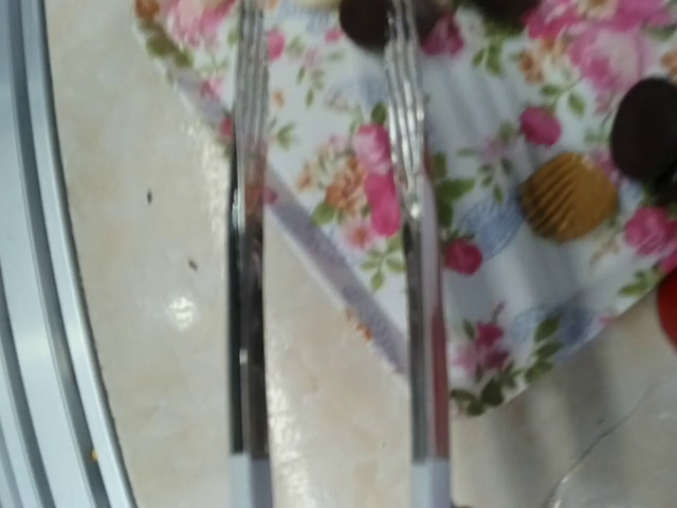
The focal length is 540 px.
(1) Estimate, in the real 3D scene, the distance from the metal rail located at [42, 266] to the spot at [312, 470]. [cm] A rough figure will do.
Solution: Looks like 14 cm.
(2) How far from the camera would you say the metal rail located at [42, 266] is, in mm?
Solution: 219 mm or so.
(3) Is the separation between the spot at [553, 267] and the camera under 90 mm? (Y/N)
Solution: N.
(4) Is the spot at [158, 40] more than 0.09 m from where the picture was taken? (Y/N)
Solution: Y.
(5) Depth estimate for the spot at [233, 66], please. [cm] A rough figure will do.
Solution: 20 cm or so.
